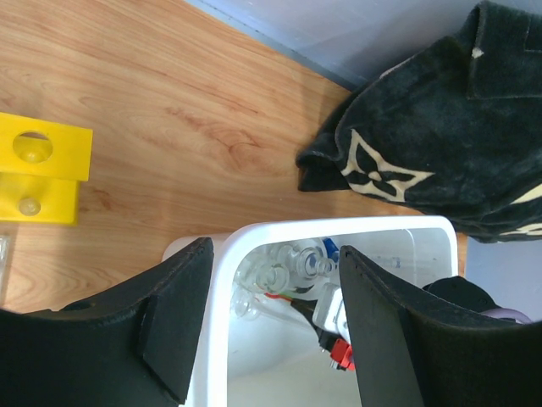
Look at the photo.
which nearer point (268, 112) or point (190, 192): point (190, 192)
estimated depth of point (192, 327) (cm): 11.6
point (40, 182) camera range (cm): 28.7
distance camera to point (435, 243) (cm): 40.4
